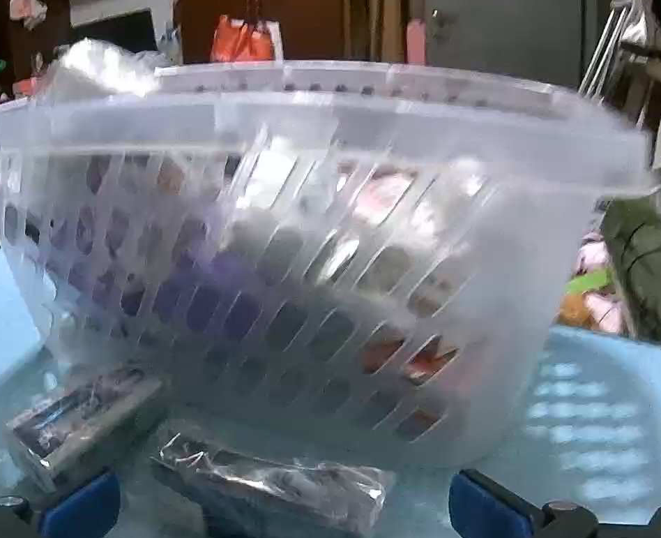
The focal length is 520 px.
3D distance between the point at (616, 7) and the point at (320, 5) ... 1.231 m
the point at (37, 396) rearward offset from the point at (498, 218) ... 0.083 m
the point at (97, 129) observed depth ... 0.144 m
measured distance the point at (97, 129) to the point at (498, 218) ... 0.118 m
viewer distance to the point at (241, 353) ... 0.185 m
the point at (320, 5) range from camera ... 2.079 m
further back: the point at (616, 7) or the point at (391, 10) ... the point at (391, 10)
